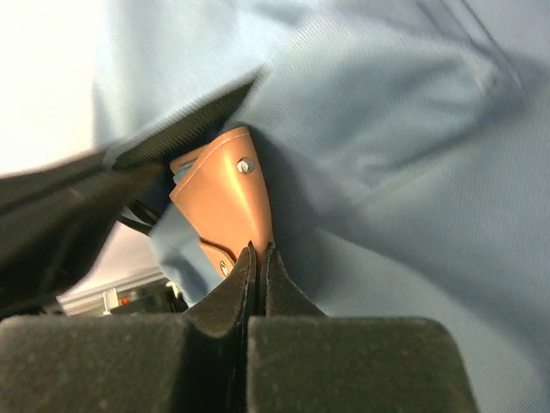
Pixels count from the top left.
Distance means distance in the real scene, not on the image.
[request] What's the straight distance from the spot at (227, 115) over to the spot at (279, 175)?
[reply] 0.03 m
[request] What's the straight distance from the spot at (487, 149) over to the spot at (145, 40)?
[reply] 0.15 m
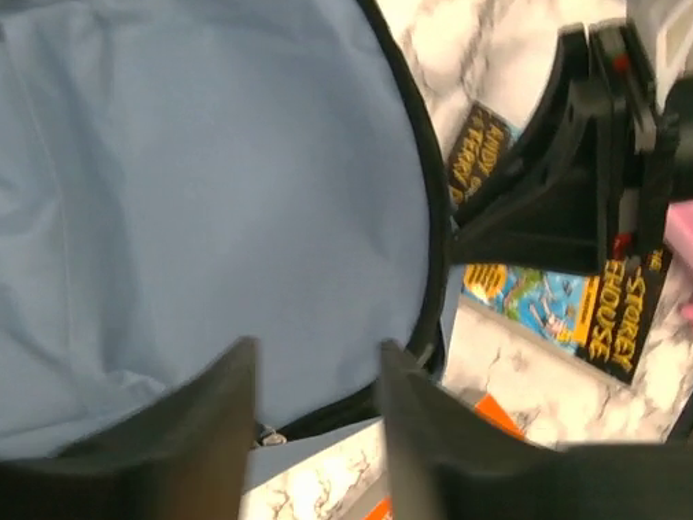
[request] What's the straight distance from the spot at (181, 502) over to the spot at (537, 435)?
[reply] 0.36 m
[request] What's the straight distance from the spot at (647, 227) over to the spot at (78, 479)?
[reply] 0.25 m
